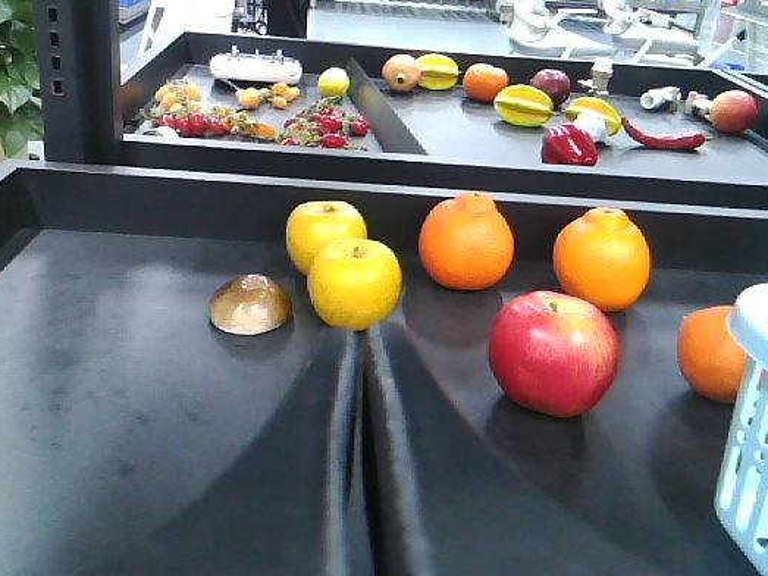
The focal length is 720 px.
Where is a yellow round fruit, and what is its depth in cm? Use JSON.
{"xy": [354, 278], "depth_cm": 62.2}
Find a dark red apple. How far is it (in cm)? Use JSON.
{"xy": [733, 113], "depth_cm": 135.7}
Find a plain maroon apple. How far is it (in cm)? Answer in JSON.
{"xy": [552, 341], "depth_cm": 53.0}
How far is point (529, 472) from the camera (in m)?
0.504
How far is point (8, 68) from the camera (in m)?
2.071
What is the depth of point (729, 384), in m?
0.570
